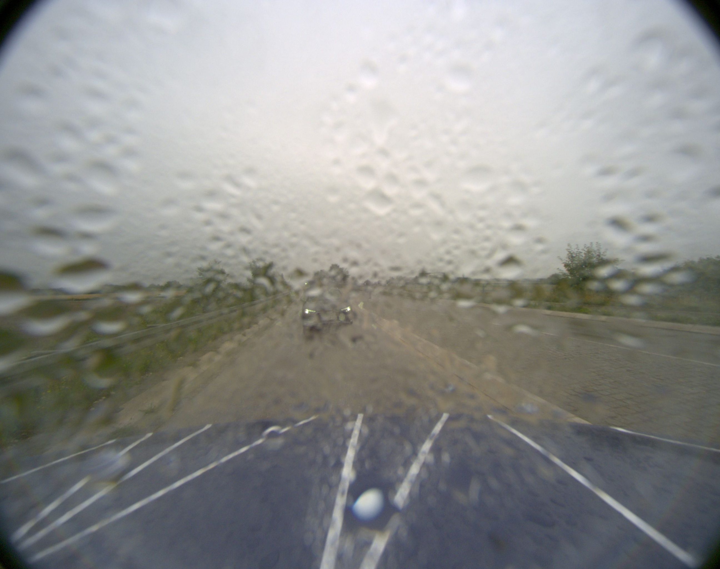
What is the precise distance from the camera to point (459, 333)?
7.06m

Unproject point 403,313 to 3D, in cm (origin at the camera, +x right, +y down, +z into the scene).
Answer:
(196, 122, 1168)

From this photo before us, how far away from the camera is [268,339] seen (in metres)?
8.02

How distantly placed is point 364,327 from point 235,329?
15.1 ft

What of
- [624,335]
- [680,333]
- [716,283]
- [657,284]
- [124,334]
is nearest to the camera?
[124,334]

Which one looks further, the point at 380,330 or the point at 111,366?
the point at 380,330

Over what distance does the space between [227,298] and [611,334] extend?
22.6 m

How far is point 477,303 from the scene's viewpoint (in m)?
16.3

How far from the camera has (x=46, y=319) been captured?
64577 mm

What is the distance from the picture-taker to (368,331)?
870 cm

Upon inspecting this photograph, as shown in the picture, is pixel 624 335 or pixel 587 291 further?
pixel 587 291

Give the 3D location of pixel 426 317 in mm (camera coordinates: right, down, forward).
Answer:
(2655, 1224, 10319)

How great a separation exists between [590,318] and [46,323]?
314 feet

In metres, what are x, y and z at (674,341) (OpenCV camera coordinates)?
(9.86, 1.71, 7.95)

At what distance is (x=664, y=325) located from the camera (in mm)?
8082

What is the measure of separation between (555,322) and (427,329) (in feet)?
25.5

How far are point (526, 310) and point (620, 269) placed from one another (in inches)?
338

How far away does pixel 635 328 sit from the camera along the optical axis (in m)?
8.33

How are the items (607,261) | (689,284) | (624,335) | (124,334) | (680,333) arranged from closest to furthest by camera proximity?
1. (124,334)
2. (680,333)
3. (624,335)
4. (689,284)
5. (607,261)

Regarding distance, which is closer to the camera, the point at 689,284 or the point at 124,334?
the point at 124,334

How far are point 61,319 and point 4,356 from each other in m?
90.2

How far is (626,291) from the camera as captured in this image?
14.9 metres

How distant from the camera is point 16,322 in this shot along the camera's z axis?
198 feet
